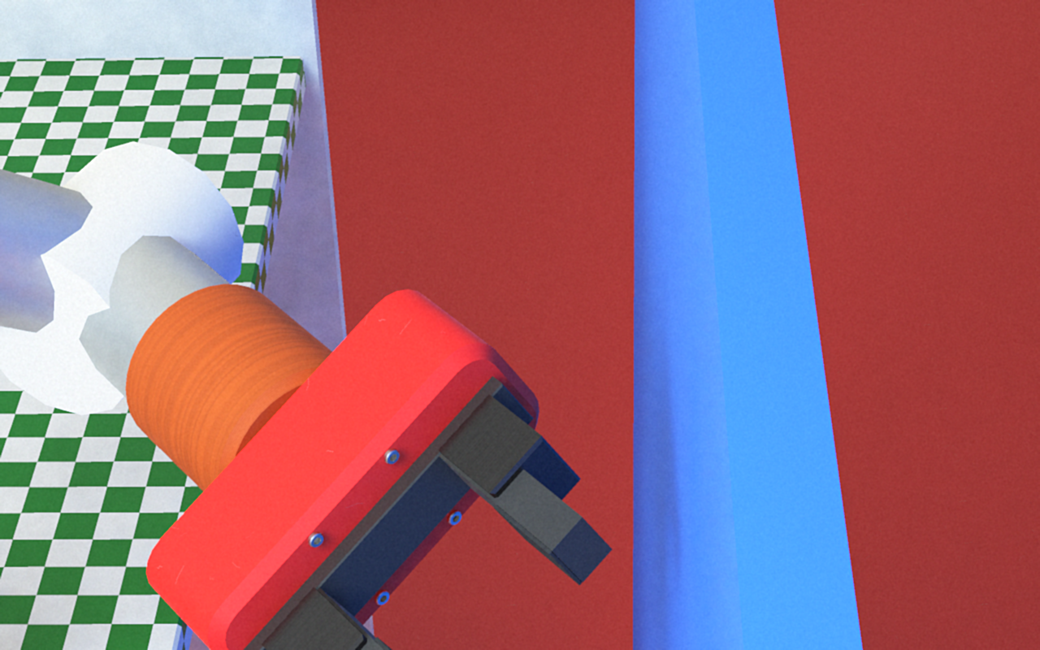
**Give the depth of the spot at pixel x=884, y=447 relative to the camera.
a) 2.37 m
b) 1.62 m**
a

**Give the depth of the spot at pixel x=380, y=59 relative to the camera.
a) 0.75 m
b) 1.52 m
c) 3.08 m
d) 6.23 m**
c

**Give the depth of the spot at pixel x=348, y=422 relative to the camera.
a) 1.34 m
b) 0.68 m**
b

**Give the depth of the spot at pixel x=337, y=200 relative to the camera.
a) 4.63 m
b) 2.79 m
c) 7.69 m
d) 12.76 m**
b

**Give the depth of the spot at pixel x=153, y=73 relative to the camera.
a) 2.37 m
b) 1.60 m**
b

